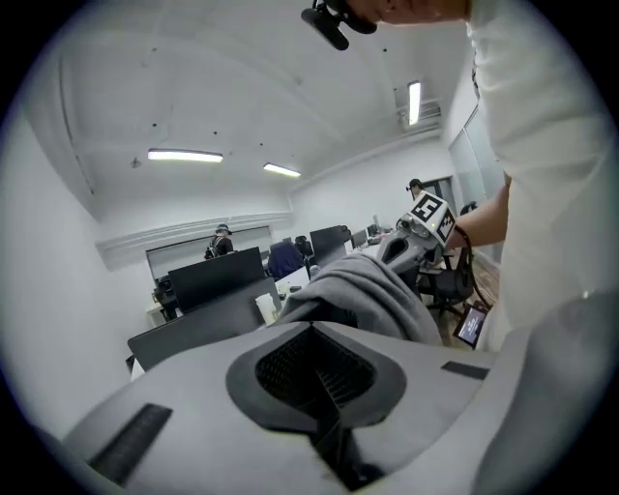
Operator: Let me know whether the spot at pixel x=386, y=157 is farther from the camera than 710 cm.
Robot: no
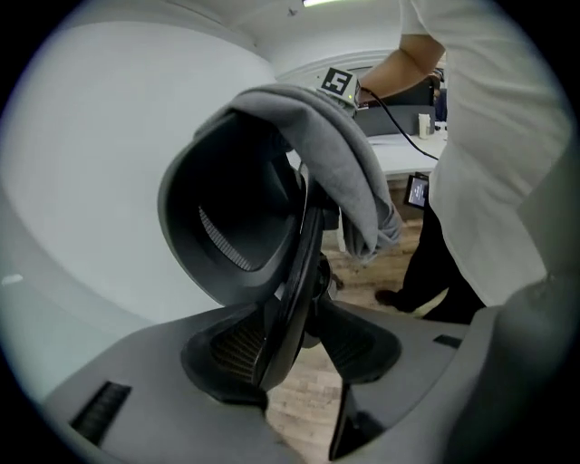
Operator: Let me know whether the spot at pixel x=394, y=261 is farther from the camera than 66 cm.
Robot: yes
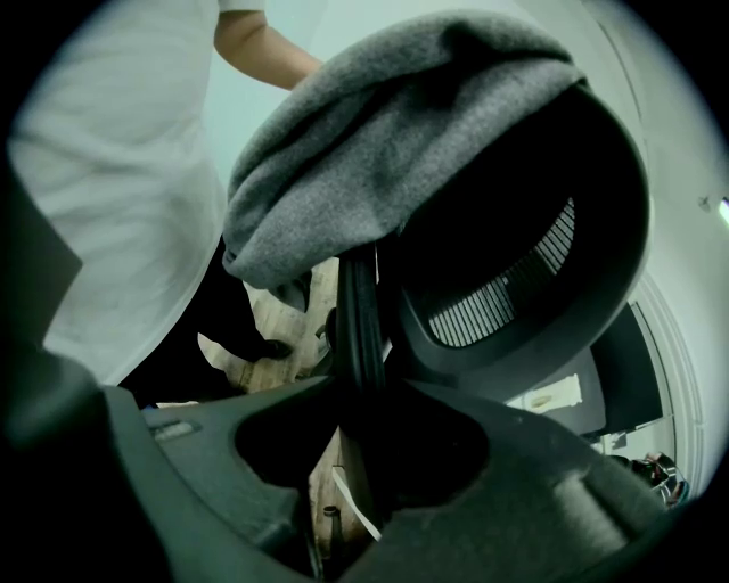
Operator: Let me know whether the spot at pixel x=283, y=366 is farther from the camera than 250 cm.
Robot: no
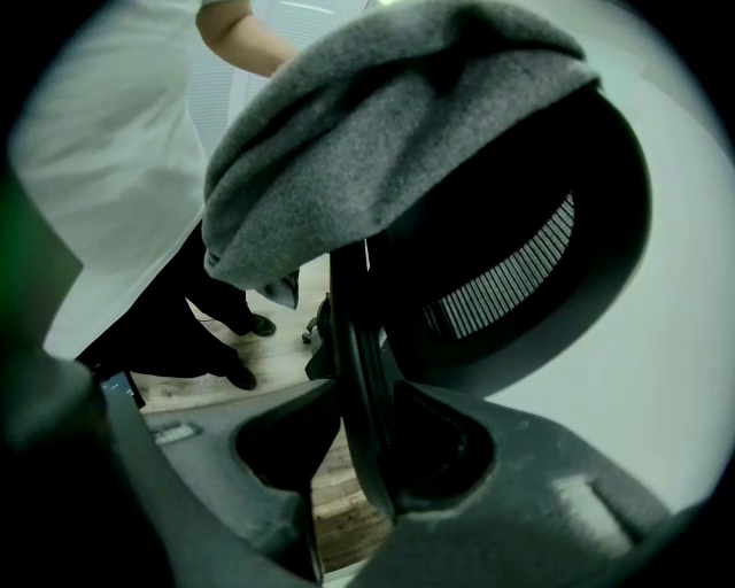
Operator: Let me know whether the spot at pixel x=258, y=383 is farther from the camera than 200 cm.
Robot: no
